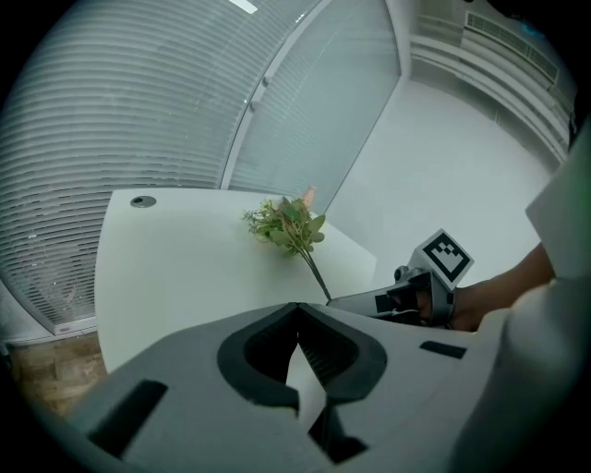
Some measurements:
Prompt: How far off is point 323,167 from whoever took this picture, in millimetres? Reply in plain English.
Response: The camera depth at point 323,167 is 954 mm.

Prompt: What distance separates point 197,248 from the camera, in millimetres? Reply in plain English.
Response: The range from the camera to point 197,248 is 237 mm.

Prompt: From this vantage point, how far off is the tabletop at 176,269, in millimetres? Reply in plain English. Don't guess: give "unknown" if it isn't shown.
Response: From the lens, the tabletop at 176,269 is about 178 mm away.

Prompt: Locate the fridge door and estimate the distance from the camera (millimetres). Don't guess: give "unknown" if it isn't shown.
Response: unknown

